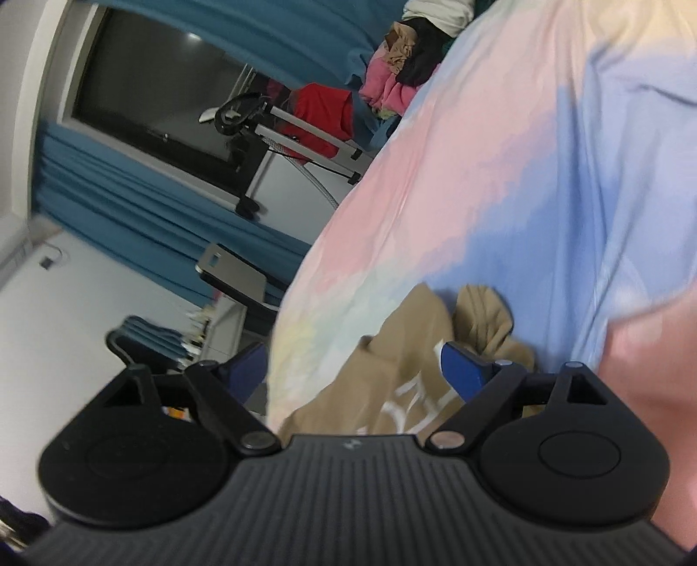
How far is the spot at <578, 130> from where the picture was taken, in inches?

8.2 in

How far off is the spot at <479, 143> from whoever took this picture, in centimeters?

31.3 cm

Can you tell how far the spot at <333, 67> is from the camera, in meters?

1.232 m

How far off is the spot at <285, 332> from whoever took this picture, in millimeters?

624 mm

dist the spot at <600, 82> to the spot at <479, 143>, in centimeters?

15.3 cm

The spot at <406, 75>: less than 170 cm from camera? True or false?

true

